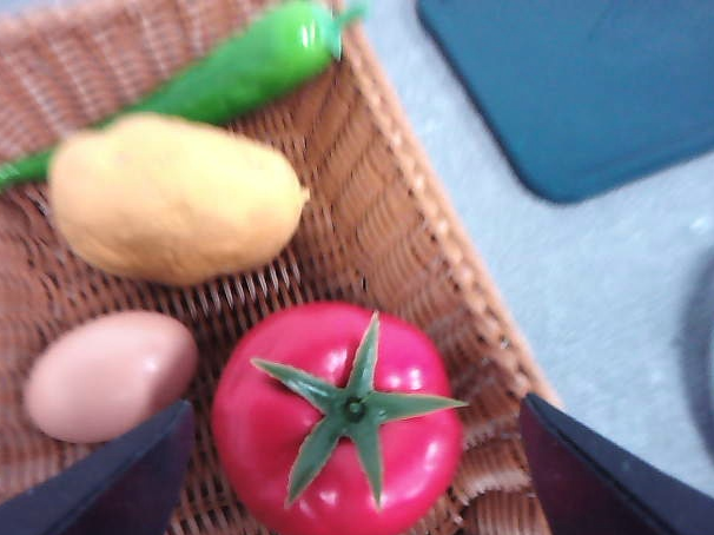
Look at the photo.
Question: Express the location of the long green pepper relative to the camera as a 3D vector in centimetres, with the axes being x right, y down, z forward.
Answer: [-5.6, -8.7, 22.8]

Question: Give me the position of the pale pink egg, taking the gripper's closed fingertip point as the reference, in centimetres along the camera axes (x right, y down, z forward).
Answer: [-8.8, 0.2, 6.5]

